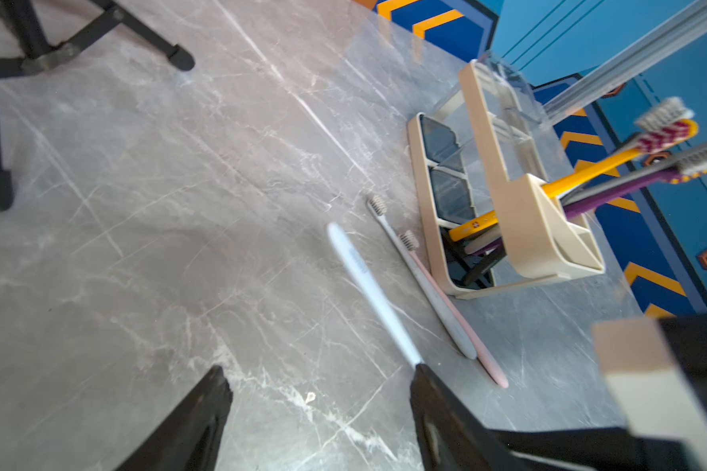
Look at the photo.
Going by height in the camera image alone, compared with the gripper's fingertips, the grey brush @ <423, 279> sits higher.
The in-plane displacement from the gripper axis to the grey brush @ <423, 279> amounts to 105 millimeters right and 82 millimeters down.
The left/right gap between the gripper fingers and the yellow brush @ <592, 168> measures 211 millimeters right.
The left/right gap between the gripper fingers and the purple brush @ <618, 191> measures 252 millimeters right.
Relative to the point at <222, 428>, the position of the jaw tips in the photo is higher.
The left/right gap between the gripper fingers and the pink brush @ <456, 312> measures 142 millimeters right.
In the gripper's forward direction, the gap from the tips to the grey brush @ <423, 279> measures 163 millimeters.
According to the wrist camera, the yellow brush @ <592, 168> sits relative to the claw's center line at 32 millimeters up.
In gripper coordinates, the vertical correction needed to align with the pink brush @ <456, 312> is 113 millimeters down.
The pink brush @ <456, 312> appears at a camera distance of 281 millimeters.
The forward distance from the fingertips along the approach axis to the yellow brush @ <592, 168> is 143 millimeters.
